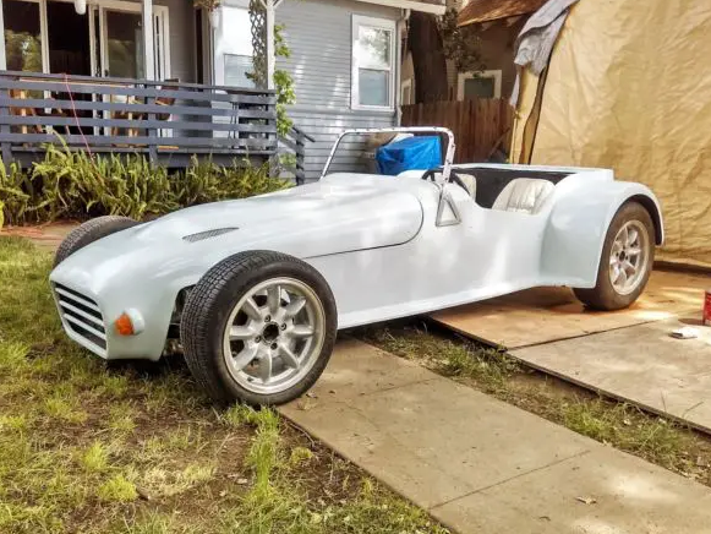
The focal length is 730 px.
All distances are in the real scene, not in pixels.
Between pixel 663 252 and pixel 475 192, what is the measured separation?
9.12ft

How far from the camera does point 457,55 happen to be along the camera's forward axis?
20110 mm

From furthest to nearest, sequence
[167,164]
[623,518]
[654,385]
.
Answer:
1. [167,164]
2. [654,385]
3. [623,518]

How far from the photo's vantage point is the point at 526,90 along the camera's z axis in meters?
8.24

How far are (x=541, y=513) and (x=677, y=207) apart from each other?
18.1ft

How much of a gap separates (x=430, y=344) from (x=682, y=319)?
187 cm

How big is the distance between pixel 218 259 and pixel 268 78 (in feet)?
28.1

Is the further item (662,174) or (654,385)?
(662,174)

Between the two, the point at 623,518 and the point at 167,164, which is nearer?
the point at 623,518

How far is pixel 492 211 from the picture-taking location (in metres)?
4.71

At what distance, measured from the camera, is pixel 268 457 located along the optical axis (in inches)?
111

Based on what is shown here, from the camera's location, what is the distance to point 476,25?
64.9 ft

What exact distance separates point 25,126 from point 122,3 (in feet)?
12.1

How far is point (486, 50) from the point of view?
67.3 feet

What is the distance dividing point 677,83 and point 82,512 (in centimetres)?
657

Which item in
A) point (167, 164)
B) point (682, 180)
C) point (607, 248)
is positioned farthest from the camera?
point (167, 164)

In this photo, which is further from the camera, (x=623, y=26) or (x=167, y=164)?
(x=167, y=164)

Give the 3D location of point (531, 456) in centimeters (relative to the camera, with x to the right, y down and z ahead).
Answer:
(71, 76, 294)

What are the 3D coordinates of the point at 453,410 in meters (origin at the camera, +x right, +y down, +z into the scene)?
(0.46, 0.68, 3.42)

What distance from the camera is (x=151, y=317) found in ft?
11.2

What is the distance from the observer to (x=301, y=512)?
2454 millimetres

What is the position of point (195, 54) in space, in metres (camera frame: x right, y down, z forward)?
(-2.88, -3.81, 13.00)

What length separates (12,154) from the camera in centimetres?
904
